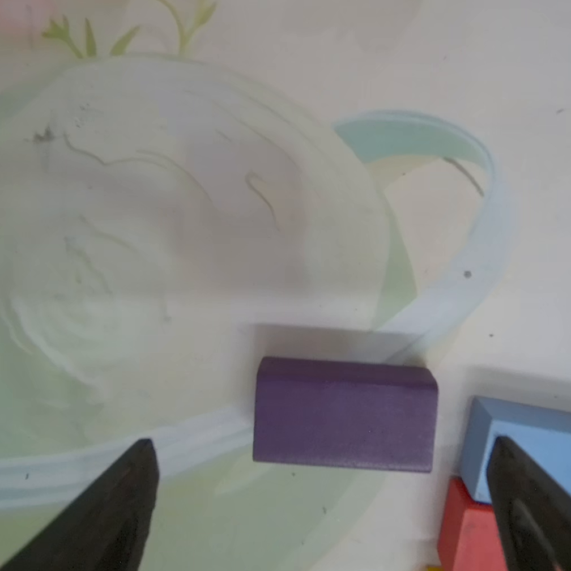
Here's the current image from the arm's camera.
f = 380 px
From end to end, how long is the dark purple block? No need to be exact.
0.06 m

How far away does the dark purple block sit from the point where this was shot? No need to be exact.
0.13 m

